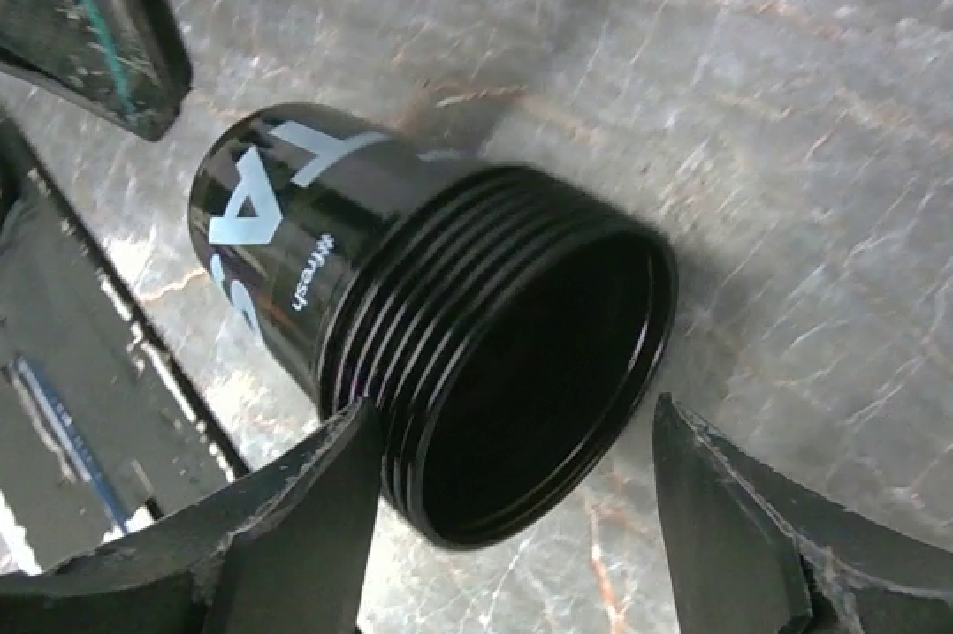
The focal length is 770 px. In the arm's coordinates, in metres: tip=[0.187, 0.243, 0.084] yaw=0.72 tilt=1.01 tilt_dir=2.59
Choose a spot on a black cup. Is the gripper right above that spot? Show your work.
Black cup: pixel (448, 290)
Spot straight below the gripper: (616, 406)
Offset right in the picture ≈ -0.012 m
Offset up in the picture ≈ 0.025 m
Picture right, in the arm's axes = (cos(yaw), sin(yaw)) = (cos(0.72), sin(0.72)) = (0.752, 0.659)
Picture up, in the arm's axes = (-sin(yaw), cos(yaw)) = (-0.659, 0.752)
Move = offset right × picture right + offset up × picture up = -0.012 × (0.752, 0.659) + 0.025 × (-0.659, 0.752) = (-0.025, 0.011) m
Target = tip + move = (0.187, 0.243) + (-0.025, 0.011) = (0.162, 0.254) m
Length of the move = √((-0.025)² + 0.011²) = 0.027 m
Lined up (within 0.02 m)? 0.027 ≥ 0.02, so no
